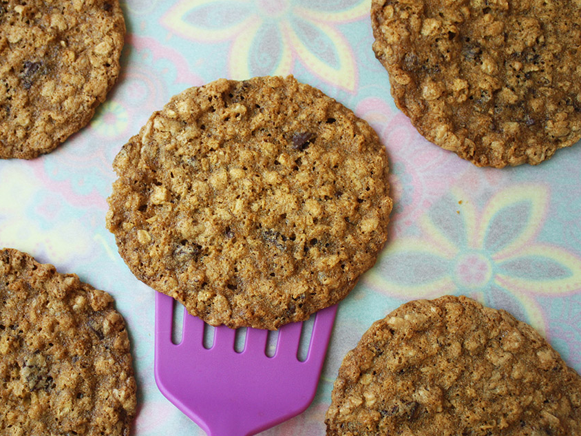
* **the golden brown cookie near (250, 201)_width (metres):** 0.09
